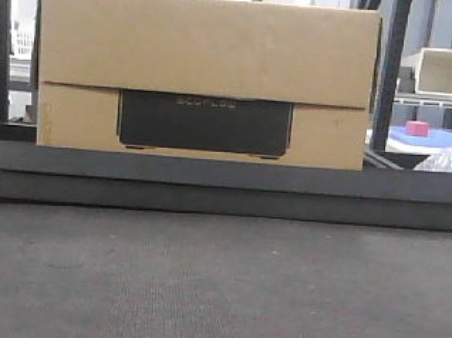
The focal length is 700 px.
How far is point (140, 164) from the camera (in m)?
0.94
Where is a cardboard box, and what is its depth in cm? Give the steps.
Location: (155, 74)
Opposite edges: (35, 64), (371, 92)
Span in the image = √((371 − 35)² + (92 − 64)²) = 337 px
Real span ≈ 45.5 cm
Distance from the camera = focal length × real span / span in the image = 700 × 45.5 / 337 = 94.5 cm
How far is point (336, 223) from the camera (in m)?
0.97
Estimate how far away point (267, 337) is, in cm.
57.9
